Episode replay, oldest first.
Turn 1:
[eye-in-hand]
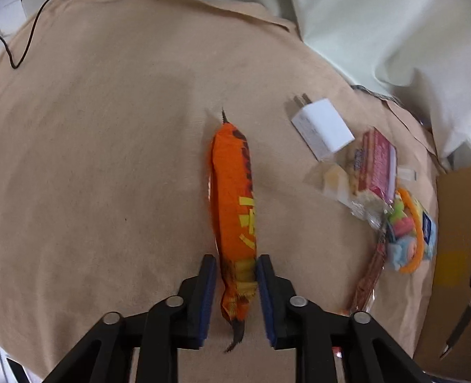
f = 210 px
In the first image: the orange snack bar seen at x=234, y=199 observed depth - 0.123 m
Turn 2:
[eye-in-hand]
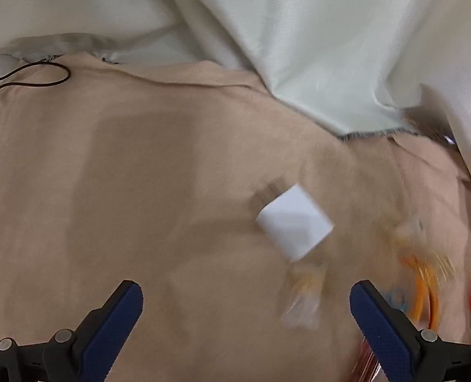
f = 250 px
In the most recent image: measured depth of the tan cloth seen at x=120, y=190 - 0.193 m
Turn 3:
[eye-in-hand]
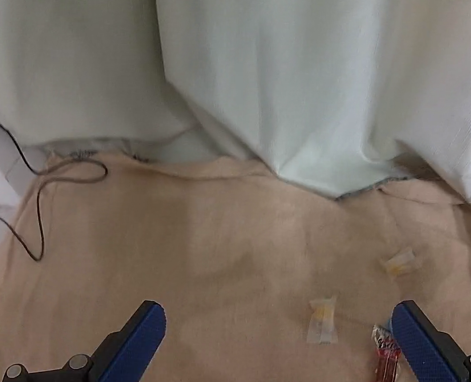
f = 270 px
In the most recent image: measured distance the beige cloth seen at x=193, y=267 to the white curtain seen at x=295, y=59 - 0.249 m
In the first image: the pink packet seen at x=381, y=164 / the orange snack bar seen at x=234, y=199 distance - 0.134 m
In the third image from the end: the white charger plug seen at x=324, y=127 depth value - 0.158 m
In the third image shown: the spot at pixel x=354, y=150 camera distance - 0.370 m
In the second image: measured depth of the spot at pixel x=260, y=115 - 0.235 m
